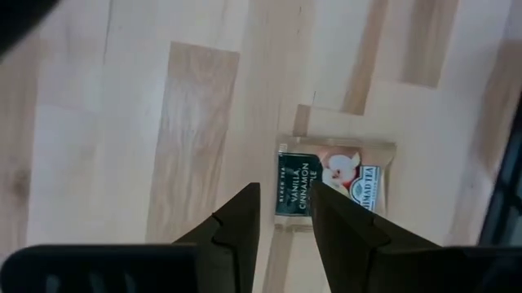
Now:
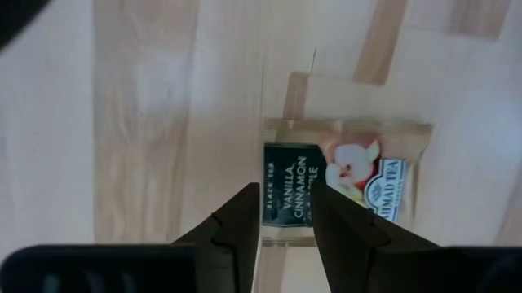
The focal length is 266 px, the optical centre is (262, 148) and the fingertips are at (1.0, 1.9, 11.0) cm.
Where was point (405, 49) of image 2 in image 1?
[375, 92]
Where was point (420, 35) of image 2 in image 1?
[384, 83]
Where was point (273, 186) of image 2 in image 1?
[284, 184]
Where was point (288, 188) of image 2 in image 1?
[295, 186]
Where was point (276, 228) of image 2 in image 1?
[285, 217]
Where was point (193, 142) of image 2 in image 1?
[228, 152]
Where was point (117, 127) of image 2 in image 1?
[174, 139]
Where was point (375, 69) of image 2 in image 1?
[355, 105]
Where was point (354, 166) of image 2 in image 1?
[342, 170]
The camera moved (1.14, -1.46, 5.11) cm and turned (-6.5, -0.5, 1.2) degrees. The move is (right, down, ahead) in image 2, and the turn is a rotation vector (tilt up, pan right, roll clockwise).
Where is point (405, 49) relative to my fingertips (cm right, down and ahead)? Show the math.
Match in image 1: (375, 92)
Lens distortion: small
Corrected for the turn = (375, 92) rotated by (6.5, 0.5, -1.2) degrees = (380, 57)
Parallax in x = 380 − 405 = -25 px
Pixels from centre = 380 − 262 = 118 px
Depth = (focal length × move right − pixels from centre × move ahead) ÷ parallax = (266 × 1.14 − 118 × 5.11) ÷ (-25) = (303.24 − 602.98) ÷ (-25) = -299.74 ÷ (-25) = 12.0 cm
Right of the camera ≈ 6.6 cm
Down from the camera ≈ -4.6 cm
From the fingertips = (right, down, depth) − fingertips = (6.6, -4.6, 12.0) − (1.0, 1.9, 11.0) = (5.6, -6.5, 1.0) cm
Between the fingers? no
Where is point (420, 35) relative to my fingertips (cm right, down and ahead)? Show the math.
Match in image 1: (384, 83)
Lens distortion: small
Corrected for the turn = (384, 83) rotated by (6.5, 0.5, -1.2) degrees = (390, 47)
Parallax in x = 390 − 420 = -30 px
Pixels from centre = 390 − 262 = 128 px
Depth = (focal length × move right − pixels from centre × move ahead) ÷ parallax = (266 × 1.14 − 128 × 5.11) ÷ (-30) = (303.24 − 654.08) ÷ (-30) = -350.84 ÷ (-30) = 11.7 cm
Right of the camera ≈ 7.1 cm
Down from the camera ≈ -5.1 cm
From the fingertips = (right, down, depth) − fingertips = (7.1, -5.1, 11.7) − (1.0, 1.9, 11.0) = (6.1, -7.0, 0.7) cm
Between the fingers? no
